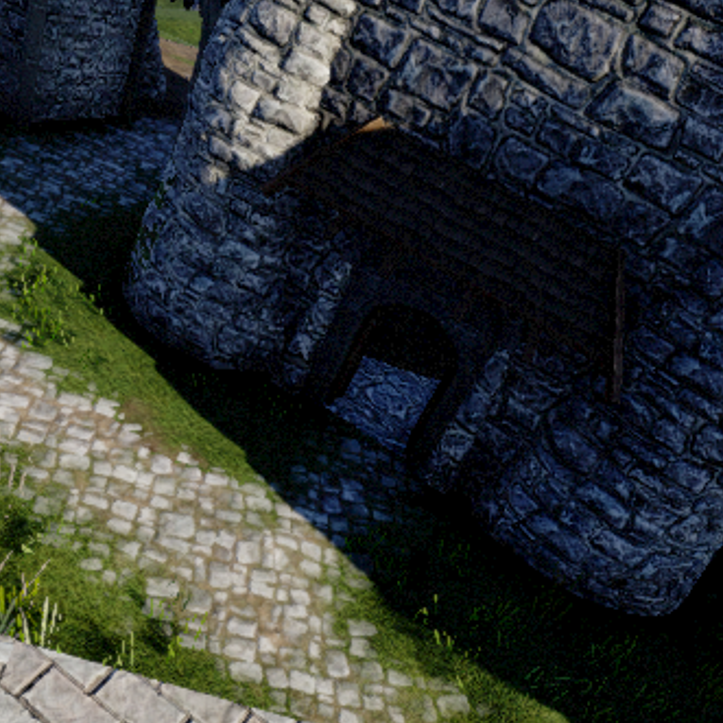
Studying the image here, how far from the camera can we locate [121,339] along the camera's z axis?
12747 millimetres

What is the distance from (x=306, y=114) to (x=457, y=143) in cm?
258

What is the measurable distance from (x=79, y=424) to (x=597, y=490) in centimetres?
808

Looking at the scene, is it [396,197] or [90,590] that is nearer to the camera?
[90,590]

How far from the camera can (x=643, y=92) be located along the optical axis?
9526 mm

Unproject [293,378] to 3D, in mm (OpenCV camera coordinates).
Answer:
(-1307, 323, 13365)

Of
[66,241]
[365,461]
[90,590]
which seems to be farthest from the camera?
[66,241]

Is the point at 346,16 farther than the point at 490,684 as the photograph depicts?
Yes

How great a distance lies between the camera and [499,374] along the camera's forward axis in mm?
11640

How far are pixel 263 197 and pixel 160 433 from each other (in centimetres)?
435

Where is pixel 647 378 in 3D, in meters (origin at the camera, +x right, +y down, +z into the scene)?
(4.20, 0.25, 10.40)

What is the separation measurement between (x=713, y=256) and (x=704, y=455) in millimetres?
2804

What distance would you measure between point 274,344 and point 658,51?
25.8 feet

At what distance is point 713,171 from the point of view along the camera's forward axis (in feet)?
31.3

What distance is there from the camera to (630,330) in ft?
34.9

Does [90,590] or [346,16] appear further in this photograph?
[346,16]

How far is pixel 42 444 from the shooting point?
10.1m

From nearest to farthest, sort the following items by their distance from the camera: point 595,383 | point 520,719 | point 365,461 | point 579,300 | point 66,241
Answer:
point 520,719 < point 579,300 < point 595,383 < point 365,461 < point 66,241

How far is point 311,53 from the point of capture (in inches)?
430

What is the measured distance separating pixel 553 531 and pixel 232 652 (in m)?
5.39

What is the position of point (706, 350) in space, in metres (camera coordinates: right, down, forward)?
(4.75, -0.16, 9.78)

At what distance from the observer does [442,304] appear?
466 inches

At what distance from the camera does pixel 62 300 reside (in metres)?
13.0
